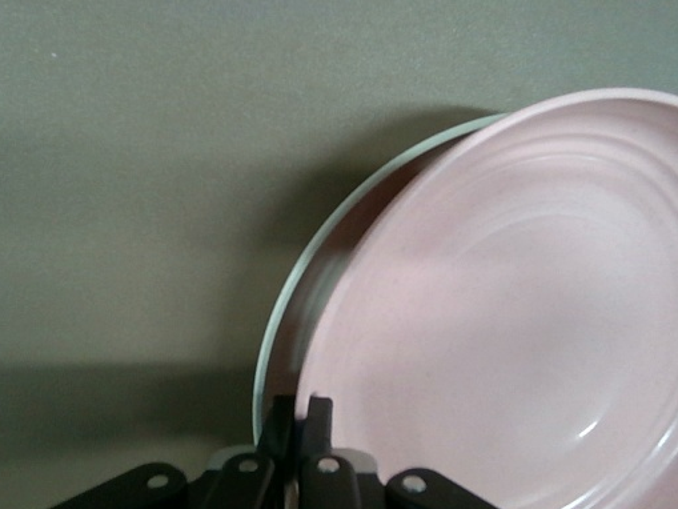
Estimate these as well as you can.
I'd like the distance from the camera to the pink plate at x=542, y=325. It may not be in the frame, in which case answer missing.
Approximately 198 millimetres.
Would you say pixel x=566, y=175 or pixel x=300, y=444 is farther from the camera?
Pixel x=566, y=175.
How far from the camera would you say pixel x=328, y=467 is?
Approximately 120 millimetres.
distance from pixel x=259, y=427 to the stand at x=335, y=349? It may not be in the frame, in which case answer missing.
missing
